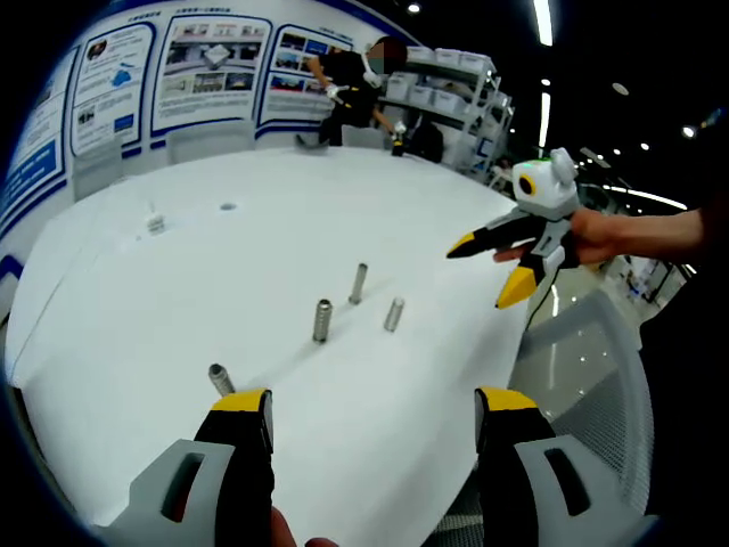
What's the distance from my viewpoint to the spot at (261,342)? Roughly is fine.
The distance from the camera to the spot at (261,342) is 24 centimeters.

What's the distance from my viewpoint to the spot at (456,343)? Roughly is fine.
The distance from the camera to the spot at (456,343) is 30 centimeters.

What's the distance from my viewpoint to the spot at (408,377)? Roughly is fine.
The distance from the camera to the spot at (408,377) is 25 centimeters.

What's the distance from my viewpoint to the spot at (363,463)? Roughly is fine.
The distance from the camera to the spot at (363,463) is 17 centimeters.

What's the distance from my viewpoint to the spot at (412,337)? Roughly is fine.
The distance from the camera to the spot at (412,337) is 29 centimeters.

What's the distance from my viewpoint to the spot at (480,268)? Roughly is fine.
The distance from the camera to the spot at (480,268) is 48 centimeters.

